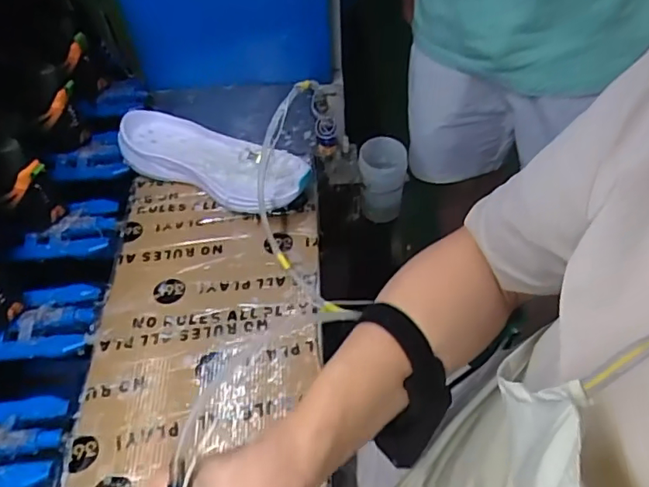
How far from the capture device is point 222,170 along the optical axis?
71.9cm

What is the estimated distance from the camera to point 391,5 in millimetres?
846

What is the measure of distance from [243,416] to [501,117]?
0.646 metres

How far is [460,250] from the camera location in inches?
16.55

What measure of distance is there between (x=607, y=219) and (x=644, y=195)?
0.069ft

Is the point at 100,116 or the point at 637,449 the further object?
the point at 100,116

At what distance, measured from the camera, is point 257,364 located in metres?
0.562

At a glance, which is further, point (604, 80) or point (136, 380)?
point (604, 80)

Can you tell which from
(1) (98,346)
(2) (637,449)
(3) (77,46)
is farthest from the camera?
(3) (77,46)

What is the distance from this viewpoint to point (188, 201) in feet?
2.361

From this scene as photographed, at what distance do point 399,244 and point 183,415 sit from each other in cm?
64.9

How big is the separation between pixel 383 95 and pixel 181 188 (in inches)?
14.90

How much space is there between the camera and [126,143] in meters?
0.734

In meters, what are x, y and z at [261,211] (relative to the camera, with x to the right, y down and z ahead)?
(-0.075, -0.039, 0.664)

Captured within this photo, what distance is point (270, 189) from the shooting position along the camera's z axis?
0.664 m

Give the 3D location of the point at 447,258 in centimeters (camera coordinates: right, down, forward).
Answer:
(9.5, 1.2, 41.8)

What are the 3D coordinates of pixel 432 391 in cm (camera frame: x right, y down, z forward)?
(7.8, 10.8, 39.4)

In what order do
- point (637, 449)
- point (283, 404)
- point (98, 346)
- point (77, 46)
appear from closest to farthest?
point (637, 449), point (283, 404), point (98, 346), point (77, 46)

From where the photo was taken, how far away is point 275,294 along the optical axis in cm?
62.1

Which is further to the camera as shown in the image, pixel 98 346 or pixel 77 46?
pixel 77 46

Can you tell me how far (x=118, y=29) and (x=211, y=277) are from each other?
0.497 m

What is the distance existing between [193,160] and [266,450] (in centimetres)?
48.6

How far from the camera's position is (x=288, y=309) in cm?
60.7
